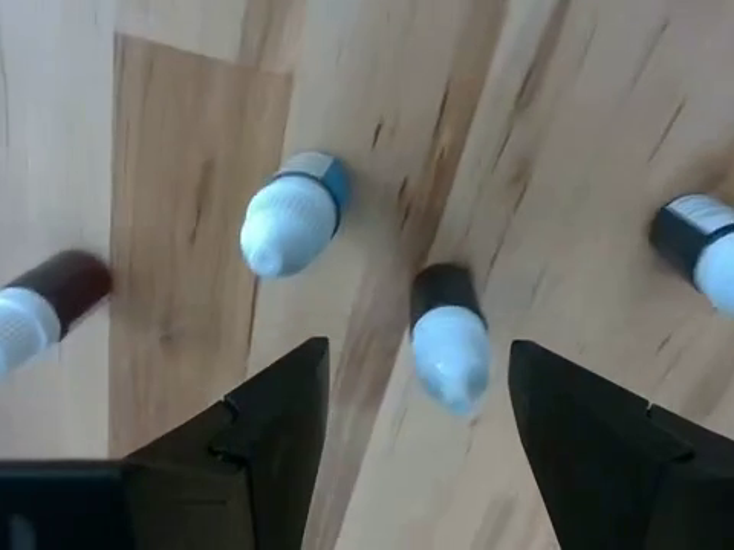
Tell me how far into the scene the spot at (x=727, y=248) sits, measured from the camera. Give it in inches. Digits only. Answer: 3.9
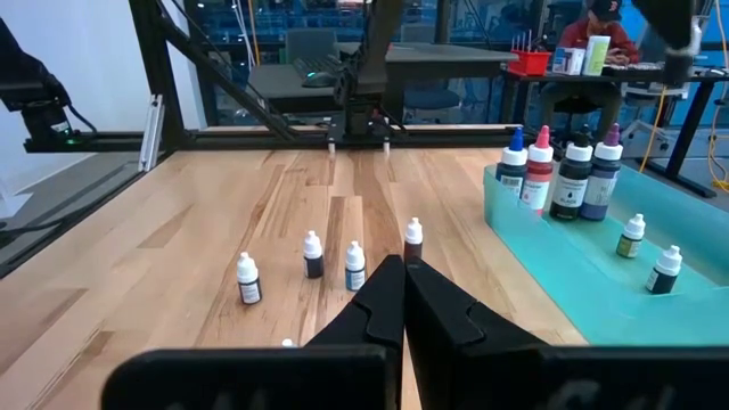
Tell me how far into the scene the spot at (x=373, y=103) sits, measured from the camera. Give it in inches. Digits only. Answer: 27.7
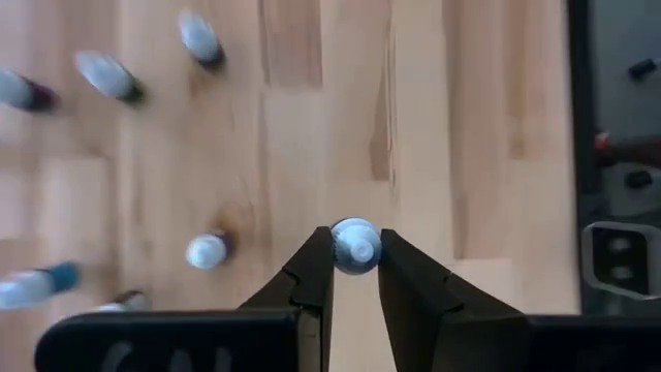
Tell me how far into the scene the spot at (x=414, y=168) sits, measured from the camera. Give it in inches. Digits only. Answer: 9.1
